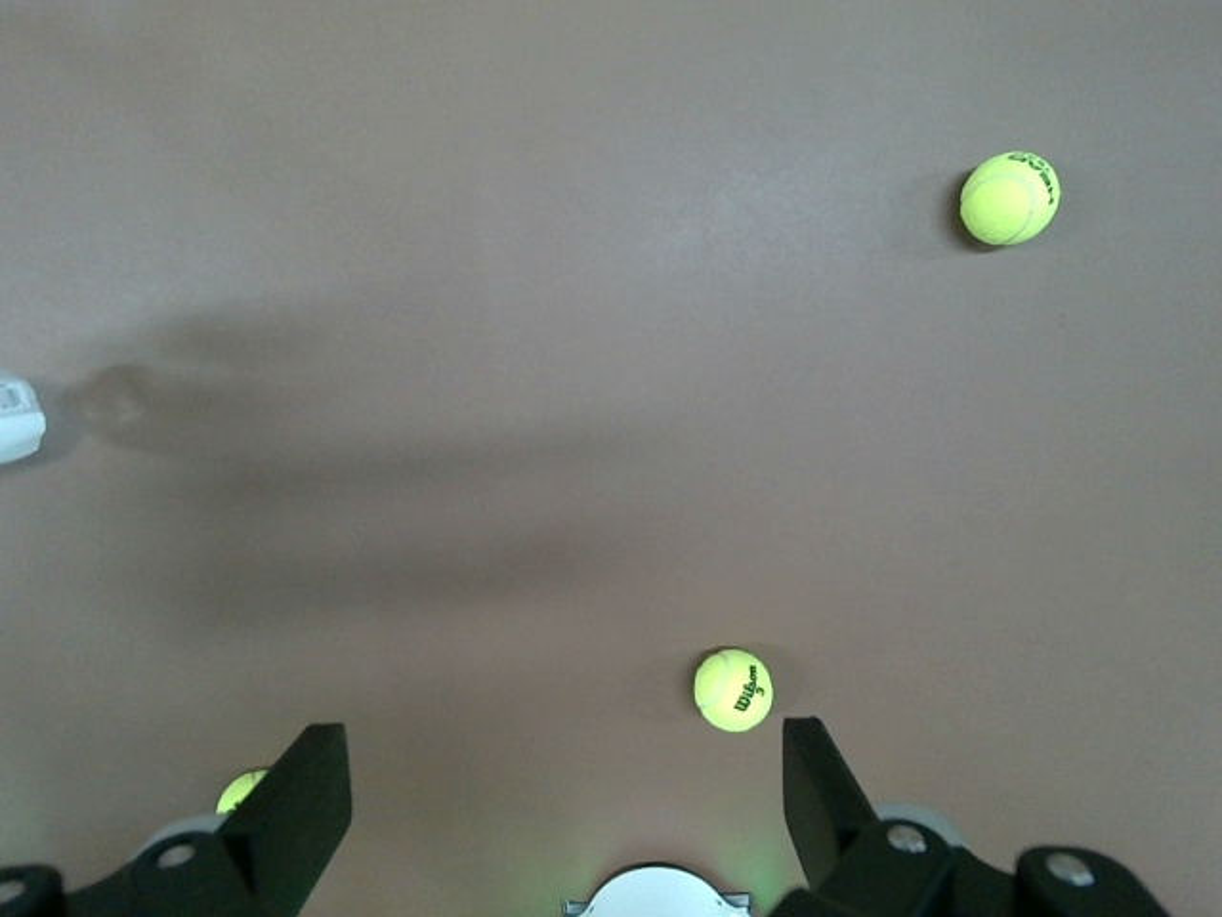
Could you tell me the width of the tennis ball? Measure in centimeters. I'd estimate 7.0 cm.
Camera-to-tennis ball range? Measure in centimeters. About 63.0 cm.
